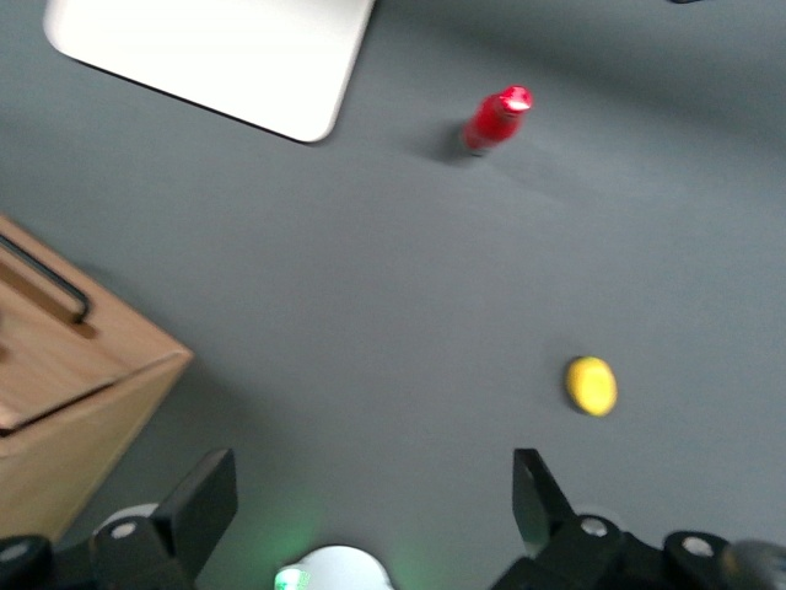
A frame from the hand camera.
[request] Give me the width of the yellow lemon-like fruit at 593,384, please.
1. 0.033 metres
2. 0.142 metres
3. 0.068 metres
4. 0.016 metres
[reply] 3.
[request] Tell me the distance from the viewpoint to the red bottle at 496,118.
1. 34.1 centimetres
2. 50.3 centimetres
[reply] 2.
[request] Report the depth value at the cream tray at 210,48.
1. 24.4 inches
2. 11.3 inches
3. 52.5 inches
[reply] 1.
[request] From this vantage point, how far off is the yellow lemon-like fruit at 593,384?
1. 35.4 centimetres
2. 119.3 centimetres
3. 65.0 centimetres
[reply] 3.
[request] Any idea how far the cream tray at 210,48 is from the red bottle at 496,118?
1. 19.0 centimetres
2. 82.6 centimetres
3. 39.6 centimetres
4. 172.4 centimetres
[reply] 3.
